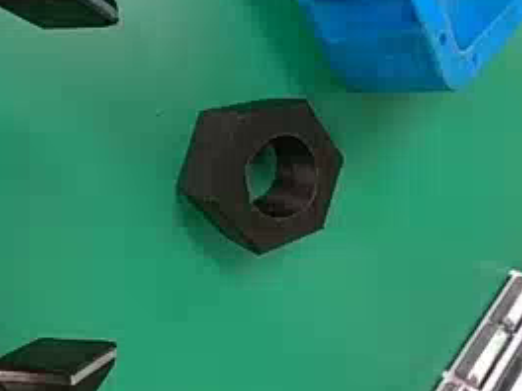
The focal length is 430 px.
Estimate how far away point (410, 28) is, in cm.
24.5
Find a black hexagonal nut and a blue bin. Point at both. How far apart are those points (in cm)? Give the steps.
Black hexagonal nut: pixel (240, 129), depth ≈ 23.5 cm
Blue bin: pixel (416, 8), depth ≈ 22.9 cm
Difference across the image ≈ 11.5 cm
Depth difference = 23.5 - 22.9 = 0.6 cm
Total distance = sqrt(difference across the image^2 + depth difference^2) = sqrt(11.5^2 + 0.6^2) = 11.5 cm
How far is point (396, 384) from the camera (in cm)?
44.0
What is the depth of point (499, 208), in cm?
50.9
